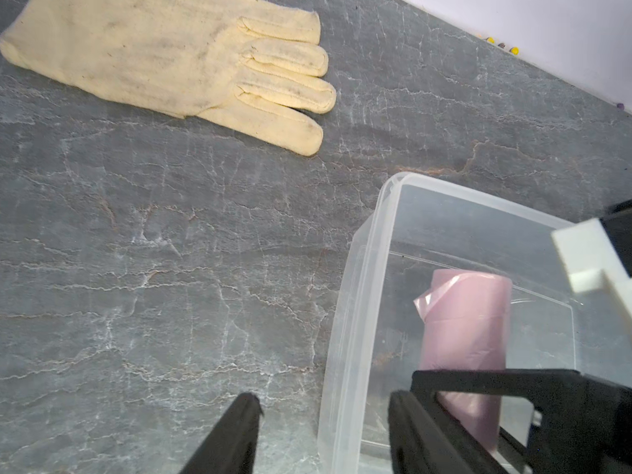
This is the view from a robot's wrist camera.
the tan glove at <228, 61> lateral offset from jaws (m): 0.077 left
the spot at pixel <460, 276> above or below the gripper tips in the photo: above
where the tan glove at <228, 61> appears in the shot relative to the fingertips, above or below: above
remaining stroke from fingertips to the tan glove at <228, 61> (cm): 22.3
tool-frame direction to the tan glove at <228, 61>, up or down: up
